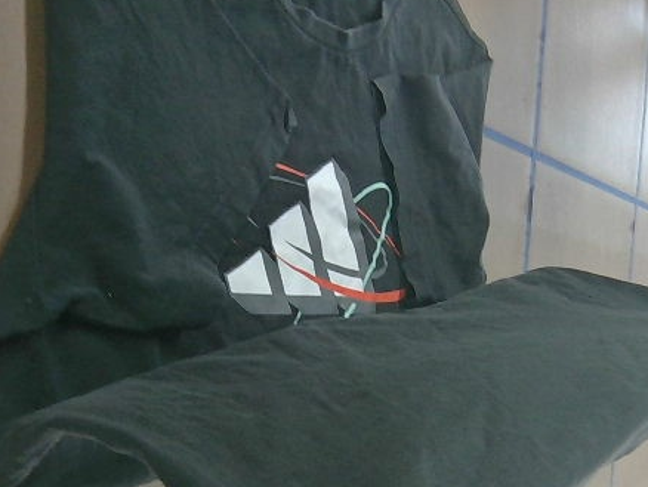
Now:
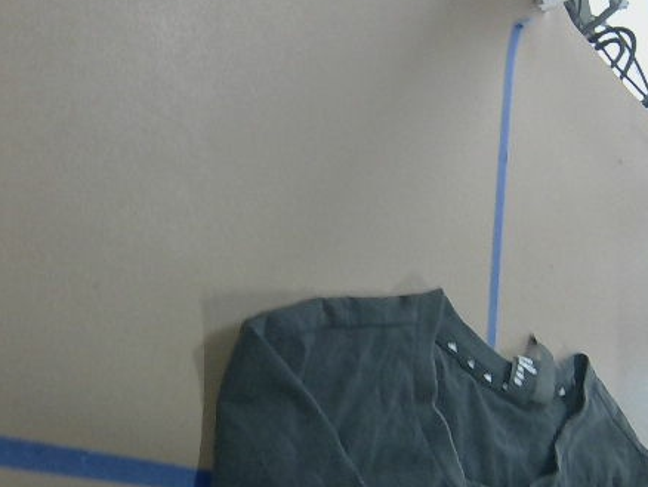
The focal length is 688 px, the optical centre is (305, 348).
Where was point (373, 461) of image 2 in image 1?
out of view
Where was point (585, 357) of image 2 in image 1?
out of view
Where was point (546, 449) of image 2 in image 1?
[374, 2]
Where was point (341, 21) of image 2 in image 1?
out of view
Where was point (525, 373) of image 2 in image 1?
out of view
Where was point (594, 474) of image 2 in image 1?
[421, 40]
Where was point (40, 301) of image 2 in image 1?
out of view
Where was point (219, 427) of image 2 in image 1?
out of view
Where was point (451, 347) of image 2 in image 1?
out of view
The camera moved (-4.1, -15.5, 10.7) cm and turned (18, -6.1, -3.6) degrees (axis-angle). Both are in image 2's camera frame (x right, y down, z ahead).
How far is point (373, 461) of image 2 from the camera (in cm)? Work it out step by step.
Match in image 1: out of view, so can't triangulate
Depth by eye ~ 34.9 cm
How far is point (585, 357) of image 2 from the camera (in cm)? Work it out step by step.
Match in image 1: out of view, so can't triangulate
Depth by eye ~ 50.4 cm
